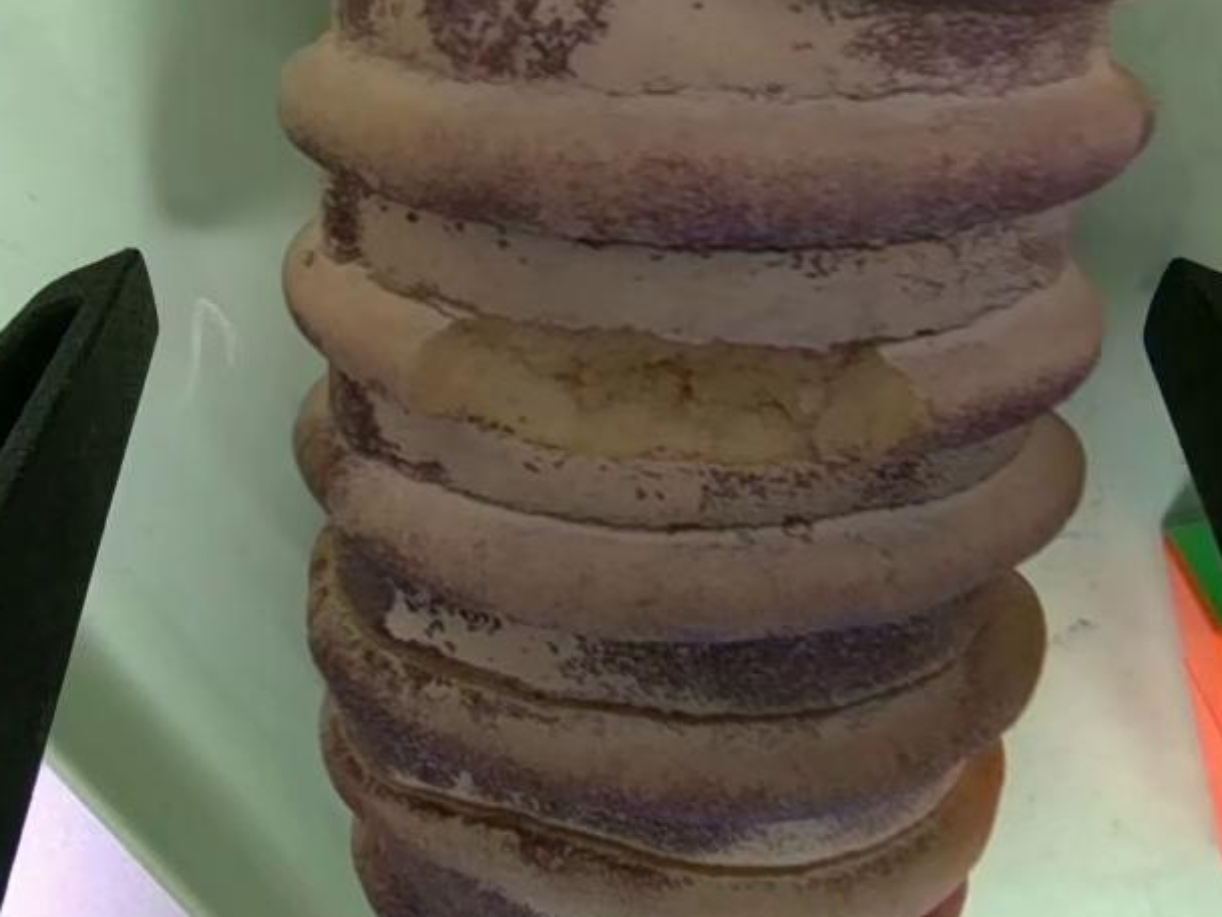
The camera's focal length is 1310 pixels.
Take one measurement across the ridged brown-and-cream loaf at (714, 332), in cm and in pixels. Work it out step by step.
Real size ≈ 6.0 cm
Edges: (293, 314), (1098, 349)
Size in the image = sqrt((1098 - 293)^2 + (349 - 314)^2) = 806 px
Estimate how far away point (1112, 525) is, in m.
0.142
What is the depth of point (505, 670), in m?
0.108
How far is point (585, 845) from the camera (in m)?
0.115
